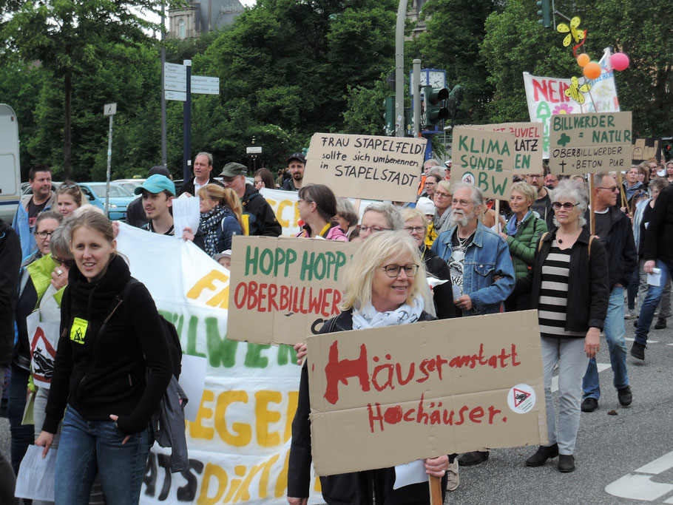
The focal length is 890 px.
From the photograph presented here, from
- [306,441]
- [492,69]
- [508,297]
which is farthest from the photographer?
[492,69]

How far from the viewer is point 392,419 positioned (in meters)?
2.93

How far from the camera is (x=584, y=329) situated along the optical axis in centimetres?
571

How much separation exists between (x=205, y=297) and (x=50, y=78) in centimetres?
3692

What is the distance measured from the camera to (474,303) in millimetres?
5648

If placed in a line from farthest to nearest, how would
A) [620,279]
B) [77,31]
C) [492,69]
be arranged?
1. [492,69]
2. [77,31]
3. [620,279]

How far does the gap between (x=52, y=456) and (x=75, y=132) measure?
42088 mm

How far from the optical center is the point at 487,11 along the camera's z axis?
5222cm

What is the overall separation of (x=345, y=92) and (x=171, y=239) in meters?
43.5

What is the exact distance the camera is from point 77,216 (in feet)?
12.3

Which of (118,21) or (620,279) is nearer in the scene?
(620,279)

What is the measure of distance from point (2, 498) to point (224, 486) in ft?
6.14

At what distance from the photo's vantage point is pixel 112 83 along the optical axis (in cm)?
4259

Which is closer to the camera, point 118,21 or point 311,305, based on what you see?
point 311,305

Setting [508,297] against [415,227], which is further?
[508,297]

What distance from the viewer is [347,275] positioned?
3.22 meters

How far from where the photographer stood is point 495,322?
3014 mm

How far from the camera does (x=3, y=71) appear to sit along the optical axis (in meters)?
27.2

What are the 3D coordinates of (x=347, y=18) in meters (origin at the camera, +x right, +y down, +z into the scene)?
(0.56, -12.22, 46.22)

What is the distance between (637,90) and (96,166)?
24.3m

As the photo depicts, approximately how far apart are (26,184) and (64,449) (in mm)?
28861

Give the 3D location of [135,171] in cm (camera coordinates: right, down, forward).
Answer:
(-859, -345, 3794)

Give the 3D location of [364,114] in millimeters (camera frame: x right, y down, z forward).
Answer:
(1193, -5793, 37156)
